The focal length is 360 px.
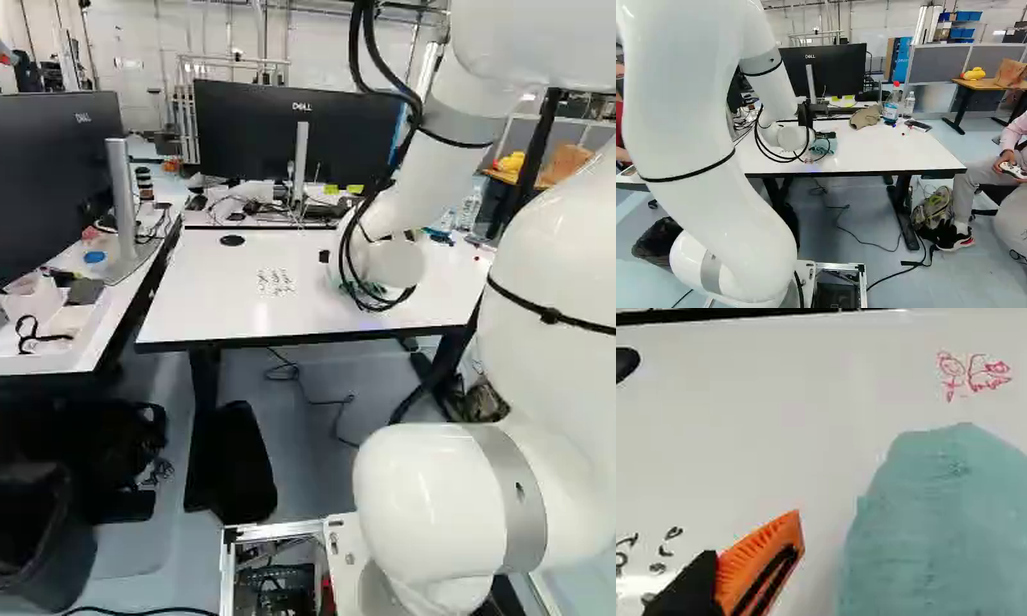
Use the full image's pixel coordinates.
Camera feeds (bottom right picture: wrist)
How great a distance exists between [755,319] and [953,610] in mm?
442

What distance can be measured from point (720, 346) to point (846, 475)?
10.05 inches

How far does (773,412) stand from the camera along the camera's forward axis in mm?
364

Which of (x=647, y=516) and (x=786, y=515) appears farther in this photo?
(x=647, y=516)

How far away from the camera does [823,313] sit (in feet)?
1.56

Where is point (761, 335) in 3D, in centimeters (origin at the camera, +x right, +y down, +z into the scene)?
(-6.8, -15.3, 46.3)

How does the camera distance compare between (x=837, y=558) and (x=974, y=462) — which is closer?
(x=974, y=462)

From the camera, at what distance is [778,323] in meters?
0.47

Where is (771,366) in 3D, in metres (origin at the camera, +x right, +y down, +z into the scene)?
(-0.050, -0.104, 0.416)

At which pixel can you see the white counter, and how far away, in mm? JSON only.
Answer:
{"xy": [729, 442], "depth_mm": 350}

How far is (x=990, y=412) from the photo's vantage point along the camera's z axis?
304mm

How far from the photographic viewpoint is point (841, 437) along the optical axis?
0.33m

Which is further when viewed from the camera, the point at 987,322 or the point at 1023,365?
the point at 987,322

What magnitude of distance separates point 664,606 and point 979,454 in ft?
0.56

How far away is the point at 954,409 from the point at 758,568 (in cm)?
23.4

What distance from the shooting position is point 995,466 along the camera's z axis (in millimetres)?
204

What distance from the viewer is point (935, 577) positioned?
172 millimetres

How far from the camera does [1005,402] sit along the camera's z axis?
1.012 ft
